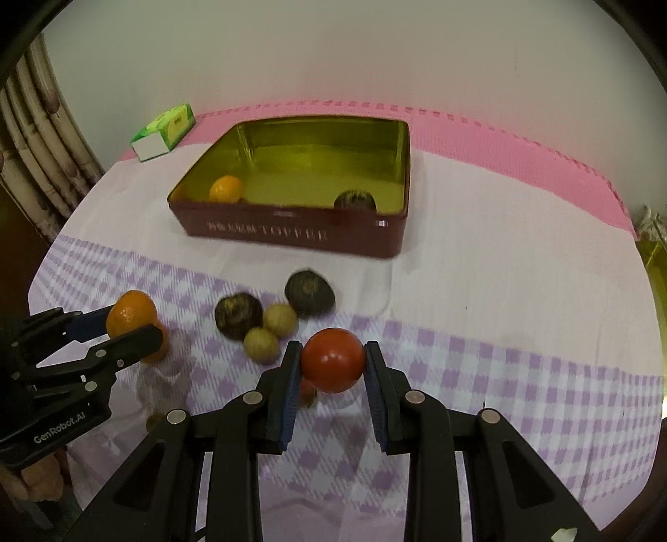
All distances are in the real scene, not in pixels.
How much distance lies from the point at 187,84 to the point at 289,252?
57.6cm

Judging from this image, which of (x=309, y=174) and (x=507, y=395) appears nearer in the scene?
(x=507, y=395)

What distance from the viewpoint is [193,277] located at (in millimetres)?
223

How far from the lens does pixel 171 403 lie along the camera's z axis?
163 millimetres

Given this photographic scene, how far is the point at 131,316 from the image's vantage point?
0.404ft

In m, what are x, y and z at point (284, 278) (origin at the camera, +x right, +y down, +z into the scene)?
(-0.040, -0.004, 0.214)

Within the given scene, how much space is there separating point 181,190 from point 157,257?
81mm

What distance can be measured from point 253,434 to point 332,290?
134 millimetres

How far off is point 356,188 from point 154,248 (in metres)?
0.246

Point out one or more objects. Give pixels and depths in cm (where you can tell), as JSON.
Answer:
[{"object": "red tomato", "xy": [332, 359], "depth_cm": 10.0}, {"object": "curtain", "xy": [38, 137]}]

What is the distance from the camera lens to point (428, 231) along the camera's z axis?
227 millimetres

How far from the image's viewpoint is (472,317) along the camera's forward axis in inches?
7.11

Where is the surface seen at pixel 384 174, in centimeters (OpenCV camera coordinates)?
(6.2, -12.6, 27.6)

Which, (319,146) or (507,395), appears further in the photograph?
(319,146)

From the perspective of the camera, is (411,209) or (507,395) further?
(411,209)

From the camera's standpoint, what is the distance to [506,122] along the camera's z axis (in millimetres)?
316

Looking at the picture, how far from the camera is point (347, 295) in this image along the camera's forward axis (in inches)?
7.91

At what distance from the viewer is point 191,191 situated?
0.252 meters
